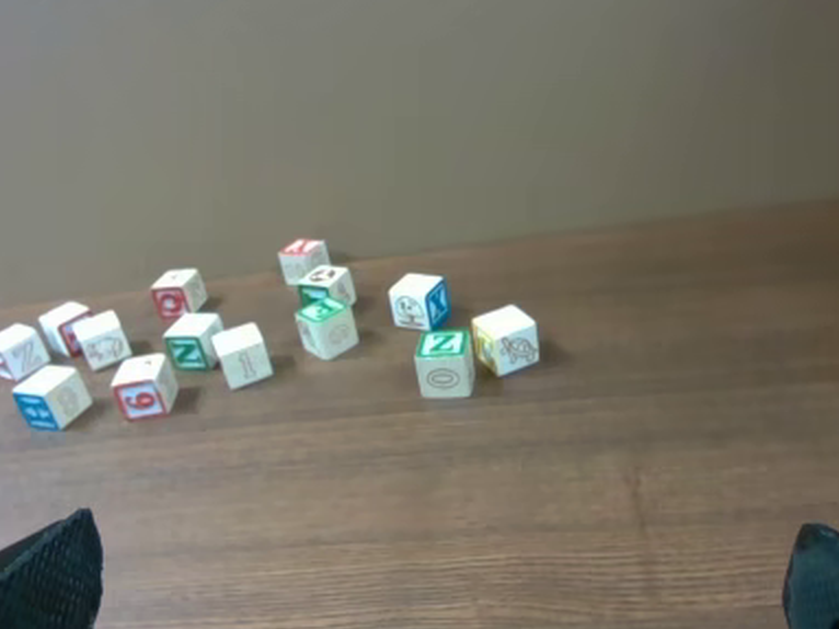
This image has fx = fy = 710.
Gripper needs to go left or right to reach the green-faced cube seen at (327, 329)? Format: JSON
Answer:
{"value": "left"}
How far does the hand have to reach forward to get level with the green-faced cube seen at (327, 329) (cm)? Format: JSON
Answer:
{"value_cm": 36.7}
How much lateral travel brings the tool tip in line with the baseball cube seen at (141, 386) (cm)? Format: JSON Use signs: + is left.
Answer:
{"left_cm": 19.6}
